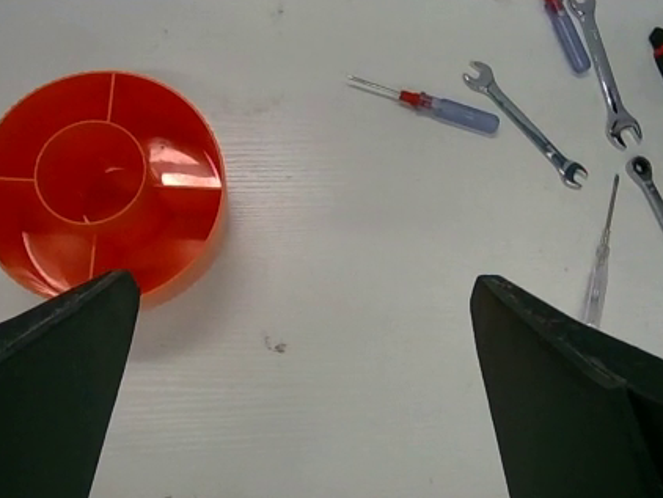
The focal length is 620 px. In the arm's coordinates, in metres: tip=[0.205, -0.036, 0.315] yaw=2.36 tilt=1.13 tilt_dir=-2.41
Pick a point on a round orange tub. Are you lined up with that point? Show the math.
Round orange tub: pixel (99, 175)
Spot straight below the gripper: (269, 341)
Gap right in the picture ≈ -0.114 m
Gap up in the picture ≈ 0.101 m
Picture right, in the arm's axes = (cos(yaw), sin(yaw)) = (cos(2.36), sin(2.36)) = (-0.710, 0.704)
Picture up, in the arm's axes = (-sin(yaw), cos(yaw)) = (-0.704, -0.710)
Move = gap right · picture right + gap up · picture up = -0.114 · (-0.710, 0.704) + 0.101 · (-0.704, -0.710) = (0.010, -0.152) m
Goal = tip + move = (0.205, -0.036) + (0.010, -0.152) = (0.215, -0.188) m
Distance to move = √(0.010² + (-0.152)²) = 0.152 m
Lined up (within 0.02 m)? 0.152 ≥ 0.02, so no
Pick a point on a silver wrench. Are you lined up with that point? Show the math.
Silver wrench: pixel (483, 80)
Spot straight below the gripper: (269, 341)
Gap right in the picture ≈ 0.171 m
Gap up in the picture ≈ 0.215 m
Picture right, in the arm's axes = (cos(yaw), sin(yaw)) = (cos(2.36), sin(2.36)) = (-0.710, 0.704)
Picture up, in the arm's axes = (-sin(yaw), cos(yaw)) = (-0.704, -0.710)
Move = gap right · picture right + gap up · picture up = 0.171 · (-0.710, 0.704) + 0.215 · (-0.704, -0.710) = (-0.273, -0.032) m
Goal = tip + move = (0.205, -0.036) + (-0.273, -0.032) = (-0.068, -0.068) m
Distance to move = √((-0.273)² + (-0.032)²) = 0.275 m
Lined up (within 0.02 m)? 0.275 ≥ 0.02, so no
